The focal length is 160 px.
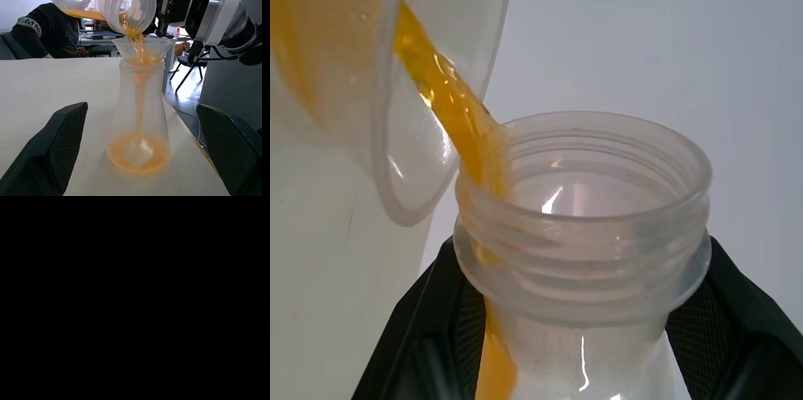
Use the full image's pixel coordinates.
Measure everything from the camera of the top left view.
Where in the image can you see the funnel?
(141, 47)

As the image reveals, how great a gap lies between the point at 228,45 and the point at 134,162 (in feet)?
0.82

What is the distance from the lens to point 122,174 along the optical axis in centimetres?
18.2

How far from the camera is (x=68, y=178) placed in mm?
73

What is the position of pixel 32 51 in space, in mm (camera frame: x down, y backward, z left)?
(-254, -837, 520)

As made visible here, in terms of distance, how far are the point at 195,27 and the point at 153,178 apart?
0.584 feet

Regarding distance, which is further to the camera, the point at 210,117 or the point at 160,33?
the point at 160,33

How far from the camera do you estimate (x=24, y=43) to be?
834mm

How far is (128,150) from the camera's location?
213 millimetres

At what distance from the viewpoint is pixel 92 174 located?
7.14 inches

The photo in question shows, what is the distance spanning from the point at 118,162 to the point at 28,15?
3.379ft

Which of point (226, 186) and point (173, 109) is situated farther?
point (173, 109)

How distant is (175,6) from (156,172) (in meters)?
0.18

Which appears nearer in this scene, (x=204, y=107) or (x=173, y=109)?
(x=204, y=107)

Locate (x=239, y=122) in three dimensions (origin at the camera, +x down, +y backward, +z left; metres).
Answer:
(0.010, -0.070, -0.048)

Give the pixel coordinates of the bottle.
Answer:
[139, 123]

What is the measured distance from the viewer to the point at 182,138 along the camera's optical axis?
9.43 inches

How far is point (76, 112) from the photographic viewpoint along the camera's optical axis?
8.2 cm

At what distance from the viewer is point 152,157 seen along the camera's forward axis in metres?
0.20
